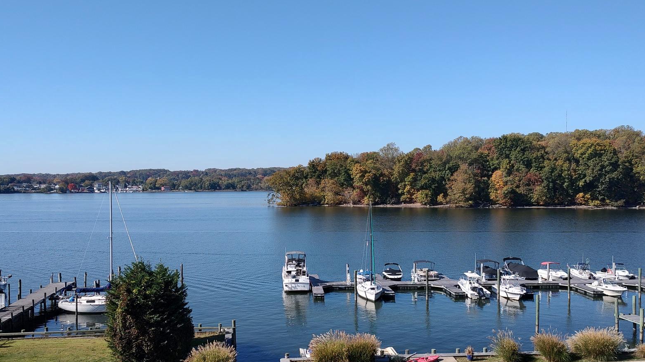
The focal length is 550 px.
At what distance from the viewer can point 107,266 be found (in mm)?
58236

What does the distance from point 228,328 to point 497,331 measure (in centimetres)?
1592

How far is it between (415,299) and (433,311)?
4431 millimetres

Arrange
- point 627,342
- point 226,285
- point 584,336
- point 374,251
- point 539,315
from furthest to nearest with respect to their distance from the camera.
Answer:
point 374,251, point 226,285, point 539,315, point 627,342, point 584,336

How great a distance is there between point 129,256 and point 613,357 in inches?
2209

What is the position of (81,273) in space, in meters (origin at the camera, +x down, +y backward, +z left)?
(8.94, -52.76, 23.24)

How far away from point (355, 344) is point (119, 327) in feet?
28.2

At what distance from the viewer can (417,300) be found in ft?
142

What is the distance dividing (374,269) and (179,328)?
3387 cm

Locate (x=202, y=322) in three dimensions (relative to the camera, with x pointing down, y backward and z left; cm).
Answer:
(916, -3532, 776)

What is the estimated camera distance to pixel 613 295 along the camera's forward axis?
4269cm

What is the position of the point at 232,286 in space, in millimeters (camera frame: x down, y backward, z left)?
(9078, -47260, 7778)

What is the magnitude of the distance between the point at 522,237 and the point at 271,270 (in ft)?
122

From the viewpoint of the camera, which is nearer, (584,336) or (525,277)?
(584,336)

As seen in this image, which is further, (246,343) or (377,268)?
(377,268)

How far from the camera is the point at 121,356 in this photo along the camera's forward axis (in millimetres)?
19885

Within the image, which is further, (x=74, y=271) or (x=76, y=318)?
(x=74, y=271)

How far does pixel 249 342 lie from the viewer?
31.0m

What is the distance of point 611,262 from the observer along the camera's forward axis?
55.7m

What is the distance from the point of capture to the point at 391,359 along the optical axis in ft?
68.1

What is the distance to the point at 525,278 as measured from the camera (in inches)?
1883

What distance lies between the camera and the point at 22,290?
150 feet

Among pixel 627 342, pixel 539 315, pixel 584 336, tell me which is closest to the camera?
pixel 584 336
